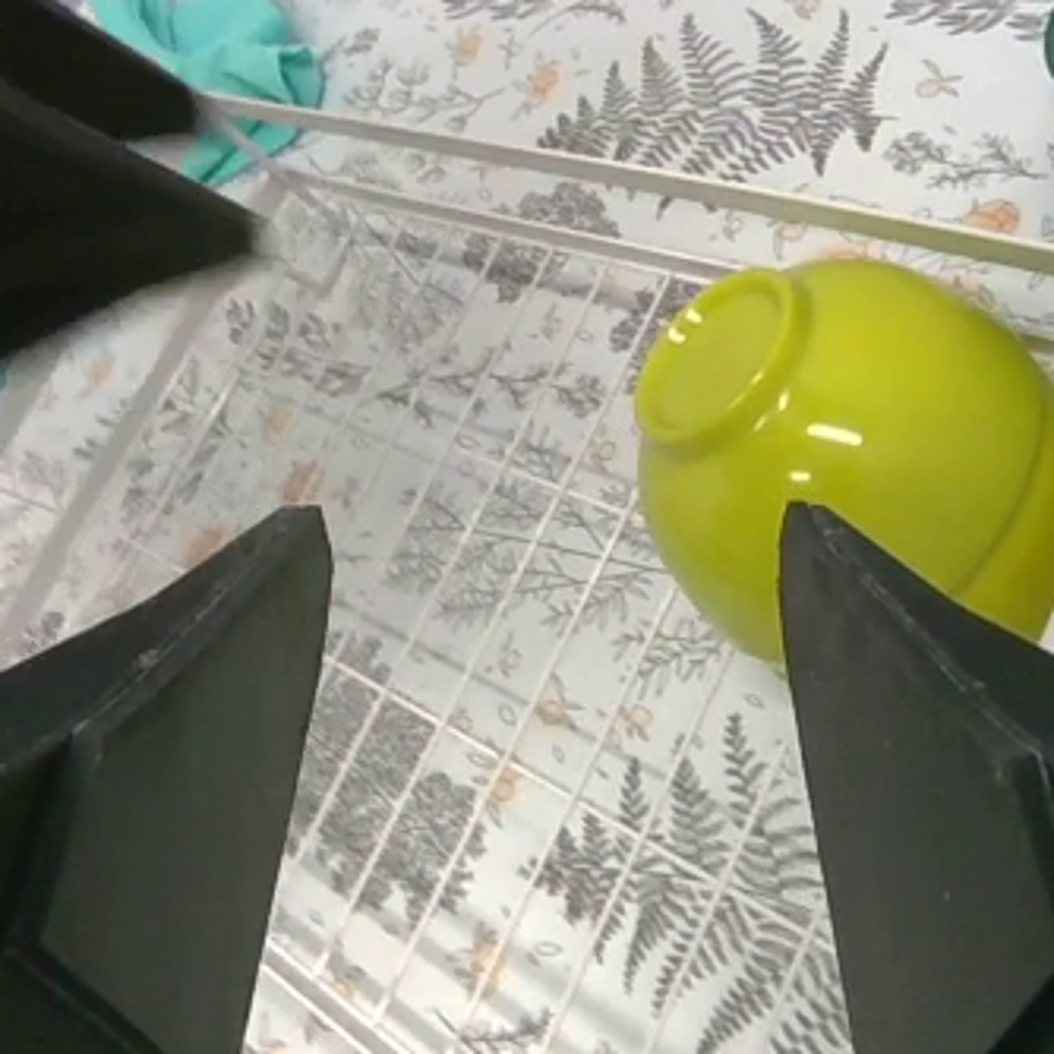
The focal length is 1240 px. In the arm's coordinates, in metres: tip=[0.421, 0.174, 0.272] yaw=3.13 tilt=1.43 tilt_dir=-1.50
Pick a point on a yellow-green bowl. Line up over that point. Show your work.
Yellow-green bowl: at (863, 440)
Going straight down, the gripper lands at: (992, 855)
Offset right in the image ≈ 0.007 m (as if seen from straight overhead; perspective puts the point's pixel left of the landing spot)
Offset up in the image ≈ 0.071 m
Image right, in the arm's axes = (cos(yaw), sin(yaw)) = (cos(3.13), sin(3.13)) = (-1.000, 0.012)
Image up, in the arm's axes = (-sin(yaw), cos(yaw)) = (-0.012, -1.000)
Move = offset right × image right + offset up × image up = 0.007 × (-1.000, 0.012) + 0.071 × (-0.012, -1.000) = (-0.008, -0.071) m
Goal = tip + move = (0.421, 0.174) + (-0.008, -0.071) = (0.413, 0.103) m
Length of the move = √((-0.008)² + (-0.071)²) = 0.071 m
Already lined up (within 0.02 m)? 0.071 ≥ 0.02, so no
